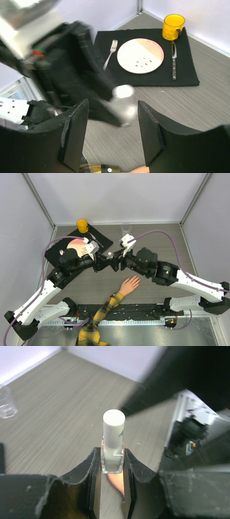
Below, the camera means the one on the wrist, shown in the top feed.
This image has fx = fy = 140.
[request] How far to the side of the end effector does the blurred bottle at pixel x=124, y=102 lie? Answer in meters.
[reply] 0.013 meters right
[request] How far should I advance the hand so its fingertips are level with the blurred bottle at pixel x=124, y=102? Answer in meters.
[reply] approximately 0.006 meters
